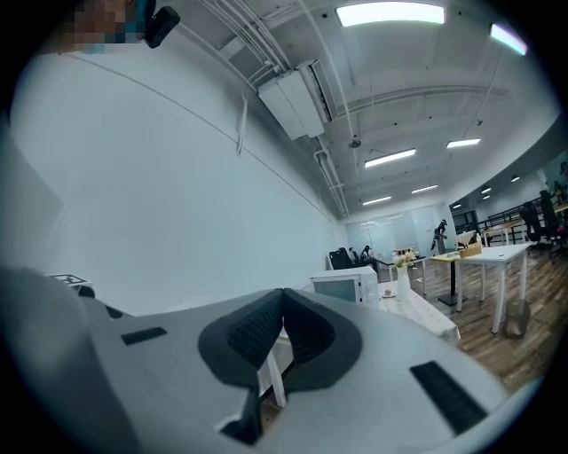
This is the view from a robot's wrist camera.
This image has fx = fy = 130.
Prompt: Which of the two, pixel (223, 261) or pixel (395, 233), is further from the camera?
Response: pixel (395, 233)

Prompt: In this picture, how far from the camera is pixel (255, 160)?
Response: 1.20 metres

Prompt: Can you estimate how far pixel (351, 211) is from pixel (306, 133)?
Response: 5.01 metres

Prompt: Say the depth of pixel (357, 193).
Response: 5.54 metres

Prompt: the camera and pixel (306, 133) less than 0.97 metres apart? Answer yes or no.
Response: no

Prompt: Given 0.34 metres, is pixel (215, 199) nearer the camera than that? Answer yes or no.
Response: no

Prompt: Compute the depth of pixel (351, 211) in camera coordinates.
Response: 5.82 metres

